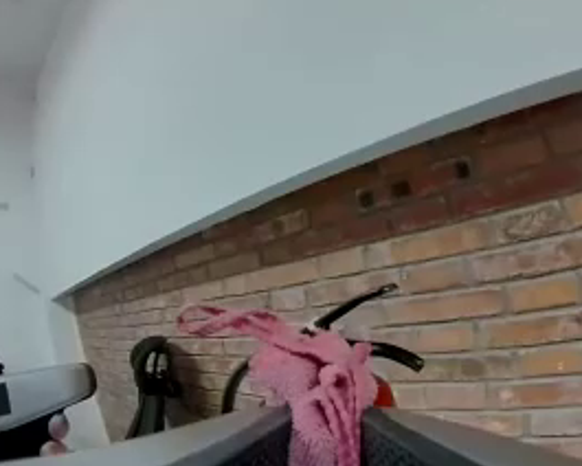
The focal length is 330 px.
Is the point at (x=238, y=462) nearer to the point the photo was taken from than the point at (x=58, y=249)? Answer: yep
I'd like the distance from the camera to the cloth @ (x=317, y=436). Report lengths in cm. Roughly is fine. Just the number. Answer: 9
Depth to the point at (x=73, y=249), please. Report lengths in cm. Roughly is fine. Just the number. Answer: 149
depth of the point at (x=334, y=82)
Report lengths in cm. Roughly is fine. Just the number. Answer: 51
